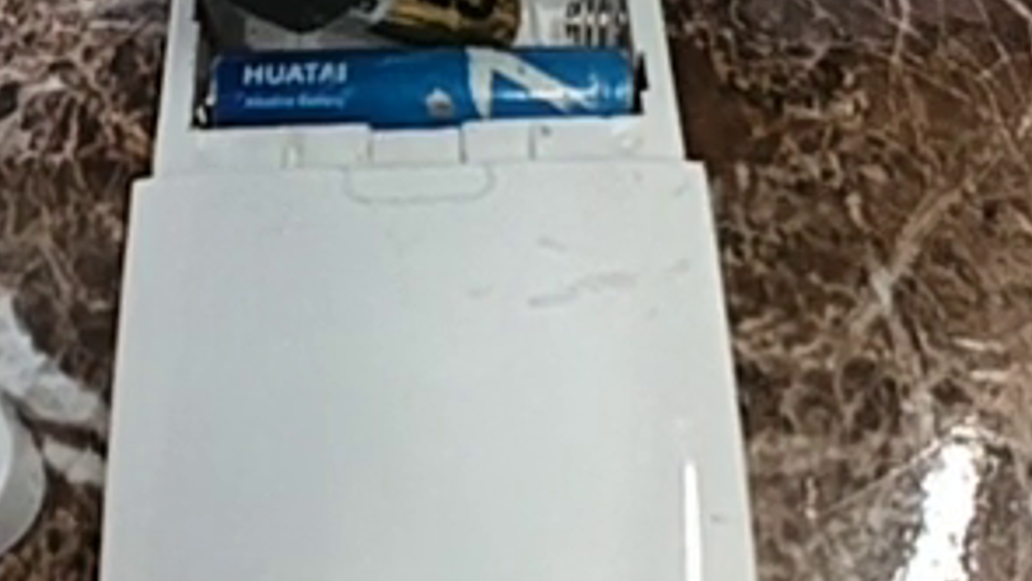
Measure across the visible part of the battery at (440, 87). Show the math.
Actual span ≈ 4.1 cm
Opposite edges: (214, 93), (634, 83)
Apparent span = √((634 - 214)² + (93 - 83)²) = 420 px
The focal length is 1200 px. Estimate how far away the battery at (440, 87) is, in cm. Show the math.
Depth = focal length · actual span / apparent span = 1200 · 4.1 / 420 = 11.7 cm
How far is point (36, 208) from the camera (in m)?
0.130
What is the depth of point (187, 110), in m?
0.116
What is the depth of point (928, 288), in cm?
12.1
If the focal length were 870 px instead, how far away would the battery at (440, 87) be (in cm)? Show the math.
Depth = focal length · actual span / apparent span = 870 · 4.1 / 420 = 8.5 cm
